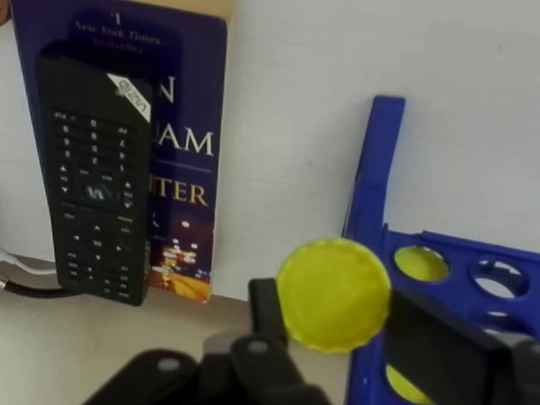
measured depth of the thick paperback near (x=186, y=105): 30 cm
distance camera to point (x=57, y=299): 46 cm
lens-to-point (x=320, y=144) distance: 33 cm
point (x=138, y=175) behind the thin yellow disc near (x=331, y=293) (depth): 13 cm
depth to point (x=366, y=307): 17 cm
Euclidean distance the thick paperback near (x=186, y=105) to the thin yellow disc near (x=331, y=293): 16 cm
distance from camera to point (x=368, y=167): 31 cm
